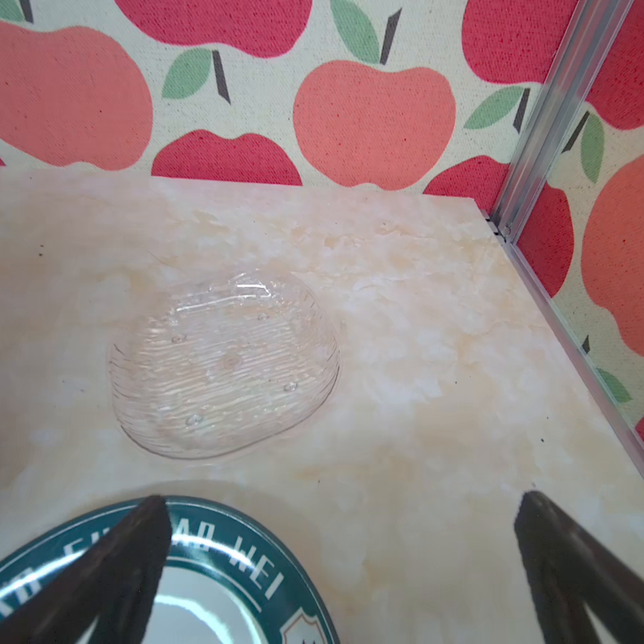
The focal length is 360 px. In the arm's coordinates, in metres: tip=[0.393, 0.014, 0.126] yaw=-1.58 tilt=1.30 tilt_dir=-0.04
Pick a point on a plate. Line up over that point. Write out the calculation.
Plate: at (238, 593)
Where the gripper would land: (316, 599)
Error right in the picture ≈ -0.035 m
Error up in the picture ≈ 0.004 m
Picture right, in the arm's axes = (cos(yaw), sin(yaw)) = (cos(-1.58), sin(-1.58)) = (-0.009, -1.000)
Picture up, in the arm's axes = (-sin(yaw), cos(yaw)) = (1.000, -0.009)
Move = error right * picture right + error up * picture up = -0.035 * (-0.009, -1.000) + 0.004 * (1.000, -0.009) = (0.004, 0.035) m
New position = tip + move = (0.393, 0.014) + (0.004, 0.035) = (0.397, 0.049) m
Length of the move = sqrt(0.004^2 + 0.035^2) = 0.035 m
Lined up already (within 0.02 m)? 0.035 >= 0.02, so no
